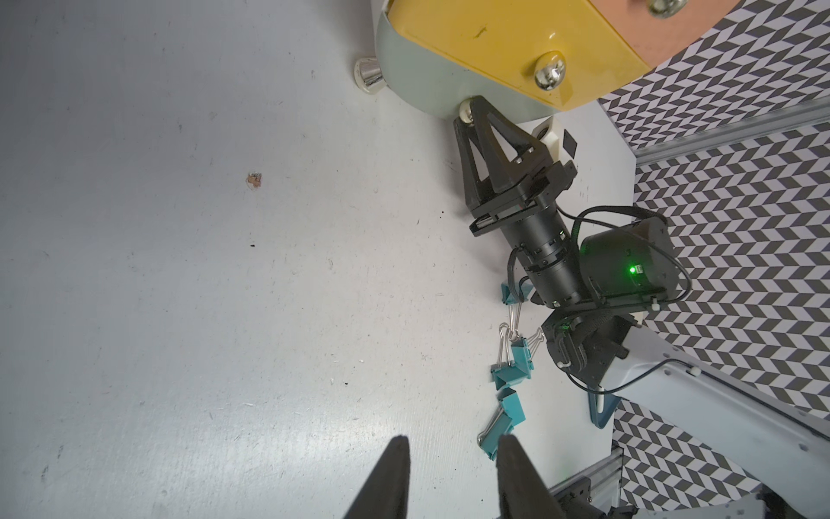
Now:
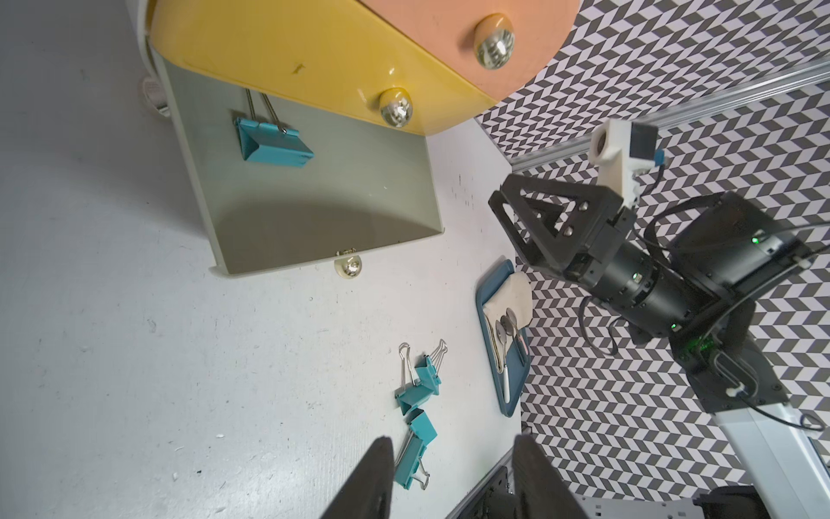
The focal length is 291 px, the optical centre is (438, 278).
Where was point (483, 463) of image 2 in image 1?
[564, 467]
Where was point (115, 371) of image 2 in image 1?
[308, 291]
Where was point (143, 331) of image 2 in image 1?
[325, 265]
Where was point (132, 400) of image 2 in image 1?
[314, 315]
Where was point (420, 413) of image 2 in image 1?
[512, 393]
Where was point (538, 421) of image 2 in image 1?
[633, 444]
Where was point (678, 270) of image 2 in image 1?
moved
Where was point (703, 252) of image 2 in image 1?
moved
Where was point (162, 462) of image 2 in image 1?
[326, 367]
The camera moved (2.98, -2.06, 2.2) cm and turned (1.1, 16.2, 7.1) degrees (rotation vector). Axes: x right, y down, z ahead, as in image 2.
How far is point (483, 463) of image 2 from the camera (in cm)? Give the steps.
Match in image 1: (564, 467)
Lens distortion: small, but non-square pixels can throw off triangulation
Estimated depth ≈ 57.6 cm
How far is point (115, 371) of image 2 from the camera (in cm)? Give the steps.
Match in image 1: (308, 291)
Lens distortion: small
With the camera's turn undone = (308, 291) rotated by (-1.1, -16.2, -7.1) degrees = (195, 325)
Disparity in x = 195 - 115 = 80 px
Pixels from centre = 195 - 438 = -243 px
Depth = (focal length * move right - pixels from centre * move ahead) / disparity = (291 * 2.98 - (-243) * 2.2) / 80 = (867.18 - (-534.6)) / 80 = 1401.78 / 80 = 17.5 cm
